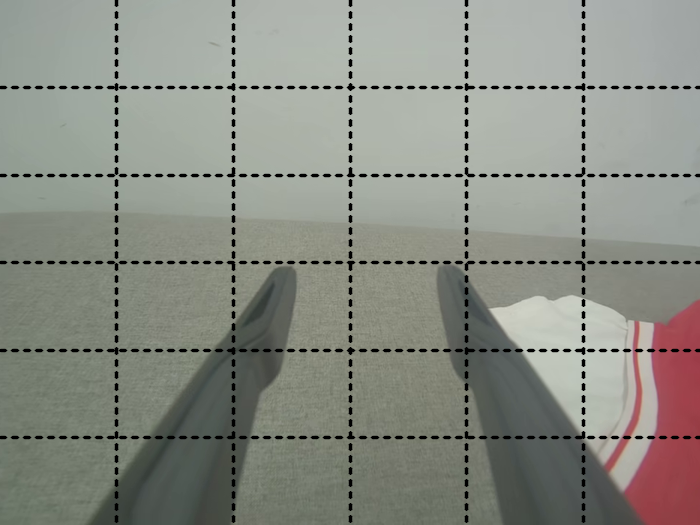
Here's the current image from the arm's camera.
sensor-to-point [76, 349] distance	23.1 cm
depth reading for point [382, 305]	28.6 cm
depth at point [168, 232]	37.0 cm
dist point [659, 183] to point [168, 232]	79.3 cm
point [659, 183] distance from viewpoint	59.4 cm
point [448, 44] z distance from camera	46.0 cm
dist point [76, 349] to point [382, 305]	20.4 cm
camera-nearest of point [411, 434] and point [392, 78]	point [411, 434]
